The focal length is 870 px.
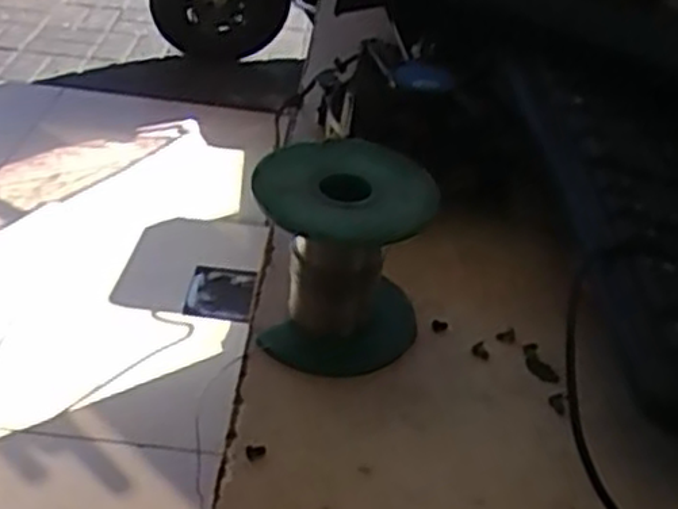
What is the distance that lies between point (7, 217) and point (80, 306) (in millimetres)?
267

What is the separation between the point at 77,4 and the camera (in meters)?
2.22

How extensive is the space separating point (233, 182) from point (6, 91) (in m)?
0.54

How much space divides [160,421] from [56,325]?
23.3 cm

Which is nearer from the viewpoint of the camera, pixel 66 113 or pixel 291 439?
pixel 291 439

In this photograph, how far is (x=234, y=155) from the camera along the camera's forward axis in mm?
1819

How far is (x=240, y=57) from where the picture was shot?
212.6cm

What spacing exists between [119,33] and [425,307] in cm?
195.2

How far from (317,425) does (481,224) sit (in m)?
0.14

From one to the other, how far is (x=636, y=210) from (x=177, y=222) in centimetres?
132.4

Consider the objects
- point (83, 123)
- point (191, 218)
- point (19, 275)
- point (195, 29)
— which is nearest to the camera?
point (19, 275)

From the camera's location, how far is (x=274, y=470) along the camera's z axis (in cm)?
29.8

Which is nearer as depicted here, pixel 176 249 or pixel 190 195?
pixel 176 249

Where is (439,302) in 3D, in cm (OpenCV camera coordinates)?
(4.3, 2.1, 37.2)

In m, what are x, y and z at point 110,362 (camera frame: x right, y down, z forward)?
(-0.347, 0.163, 1.318)

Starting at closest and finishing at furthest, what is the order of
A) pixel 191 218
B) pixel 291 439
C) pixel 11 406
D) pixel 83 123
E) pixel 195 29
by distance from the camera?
pixel 291 439 → pixel 11 406 → pixel 191 218 → pixel 83 123 → pixel 195 29

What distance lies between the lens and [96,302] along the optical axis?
1.41 m

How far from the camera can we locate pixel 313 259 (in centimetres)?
33.4

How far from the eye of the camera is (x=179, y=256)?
1.52 metres

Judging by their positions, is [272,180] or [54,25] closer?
[272,180]

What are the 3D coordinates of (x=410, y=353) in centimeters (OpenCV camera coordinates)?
(2.9, 4.0, 34.6)

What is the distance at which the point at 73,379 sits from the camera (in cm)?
127.8

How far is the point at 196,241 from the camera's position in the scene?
1.56m
